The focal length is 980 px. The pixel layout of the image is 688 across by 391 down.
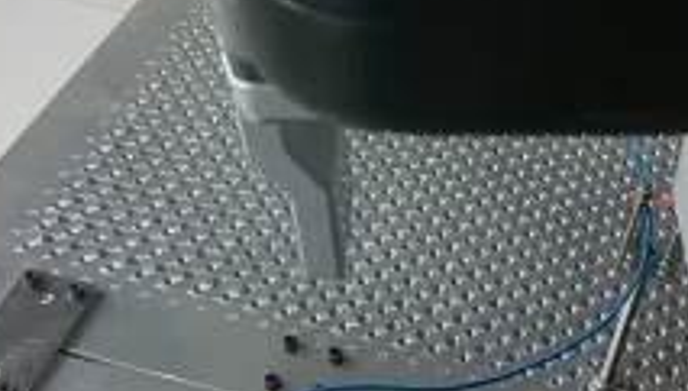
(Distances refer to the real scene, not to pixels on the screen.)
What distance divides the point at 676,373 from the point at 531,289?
0.110m

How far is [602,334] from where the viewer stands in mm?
630

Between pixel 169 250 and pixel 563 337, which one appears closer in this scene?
pixel 563 337

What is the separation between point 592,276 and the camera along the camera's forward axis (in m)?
0.665

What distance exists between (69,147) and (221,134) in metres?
0.110

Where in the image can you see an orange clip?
(657,201)

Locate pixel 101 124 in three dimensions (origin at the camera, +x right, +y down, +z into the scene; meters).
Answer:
(-0.183, -0.054, 0.772)

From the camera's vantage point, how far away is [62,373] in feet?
1.992

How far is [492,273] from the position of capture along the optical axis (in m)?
0.667

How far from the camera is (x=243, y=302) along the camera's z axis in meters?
0.648

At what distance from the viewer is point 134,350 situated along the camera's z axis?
0.620 meters

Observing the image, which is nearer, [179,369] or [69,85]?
[179,369]

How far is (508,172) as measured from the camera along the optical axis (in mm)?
739

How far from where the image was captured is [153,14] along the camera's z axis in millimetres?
876

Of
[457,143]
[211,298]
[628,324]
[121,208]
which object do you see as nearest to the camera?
[628,324]

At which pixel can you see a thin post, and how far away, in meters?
[628, 315], 0.615 meters

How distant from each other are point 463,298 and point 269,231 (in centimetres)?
14.5

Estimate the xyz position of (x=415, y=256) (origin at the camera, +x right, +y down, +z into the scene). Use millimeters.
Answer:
(49, 43, 677)

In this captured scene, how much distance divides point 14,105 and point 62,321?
52.19 inches
